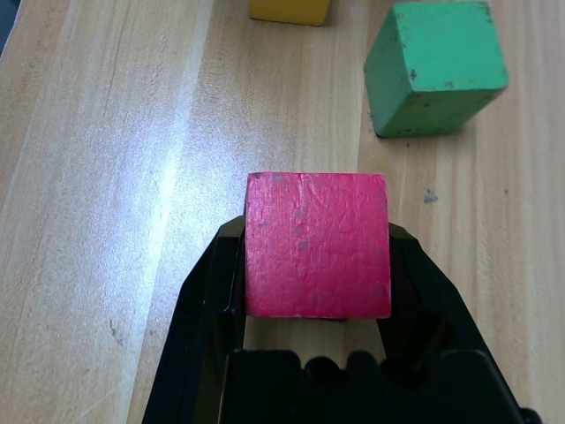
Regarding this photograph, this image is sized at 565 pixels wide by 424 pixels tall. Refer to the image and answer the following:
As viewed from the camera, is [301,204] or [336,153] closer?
[301,204]

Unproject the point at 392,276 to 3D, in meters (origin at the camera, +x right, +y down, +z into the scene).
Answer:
(0.035, 0.020, 0.106)

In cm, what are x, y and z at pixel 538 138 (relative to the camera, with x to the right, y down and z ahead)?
(13.0, -3.6, 17.1)

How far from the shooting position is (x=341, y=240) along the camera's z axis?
10.2 cm

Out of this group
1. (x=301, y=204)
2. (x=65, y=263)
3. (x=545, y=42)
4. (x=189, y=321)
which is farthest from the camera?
(x=545, y=42)

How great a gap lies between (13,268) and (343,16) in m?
0.195

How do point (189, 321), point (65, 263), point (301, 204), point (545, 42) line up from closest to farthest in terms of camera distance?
point (189, 321), point (301, 204), point (65, 263), point (545, 42)

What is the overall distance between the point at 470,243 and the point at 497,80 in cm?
6.9

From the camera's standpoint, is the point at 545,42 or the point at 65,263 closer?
the point at 65,263

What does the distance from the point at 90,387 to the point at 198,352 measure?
85 millimetres

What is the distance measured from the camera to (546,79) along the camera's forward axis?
0.592ft

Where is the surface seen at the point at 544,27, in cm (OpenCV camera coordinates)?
(14.7, -10.1, 18.9)

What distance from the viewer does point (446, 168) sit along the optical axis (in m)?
0.164

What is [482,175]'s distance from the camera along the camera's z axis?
0.164 metres

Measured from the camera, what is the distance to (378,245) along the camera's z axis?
102 mm

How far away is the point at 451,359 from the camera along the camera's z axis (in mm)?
63

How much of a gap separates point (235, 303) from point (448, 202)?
4.65 inches

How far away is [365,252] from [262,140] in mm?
82

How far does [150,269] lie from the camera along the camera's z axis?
0.144 m

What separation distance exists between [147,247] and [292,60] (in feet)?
0.373

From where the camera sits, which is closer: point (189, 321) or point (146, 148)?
point (189, 321)

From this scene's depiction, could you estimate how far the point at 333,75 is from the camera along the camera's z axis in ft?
0.566

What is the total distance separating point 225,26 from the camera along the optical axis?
176mm
